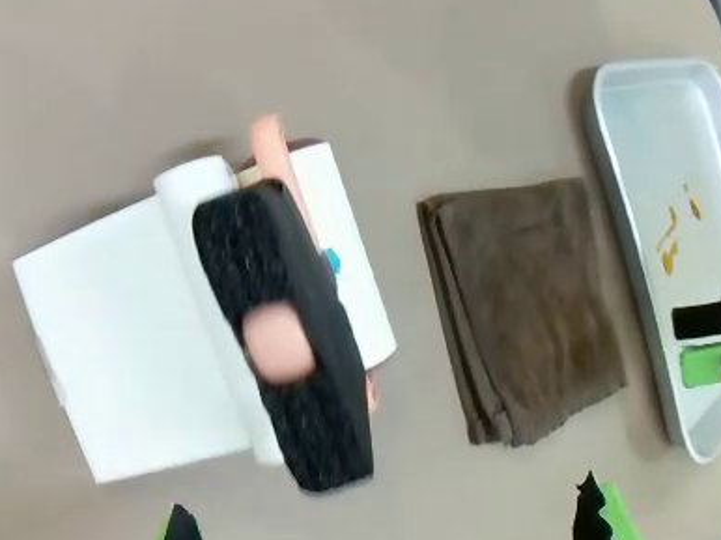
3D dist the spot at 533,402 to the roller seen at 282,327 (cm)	30.6
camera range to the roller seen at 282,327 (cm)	16.5
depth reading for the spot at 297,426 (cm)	16.6
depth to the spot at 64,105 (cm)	29.0
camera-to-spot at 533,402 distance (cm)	43.0
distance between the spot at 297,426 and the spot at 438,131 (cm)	30.3
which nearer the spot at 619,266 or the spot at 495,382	spot at 495,382
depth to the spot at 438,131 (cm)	43.1
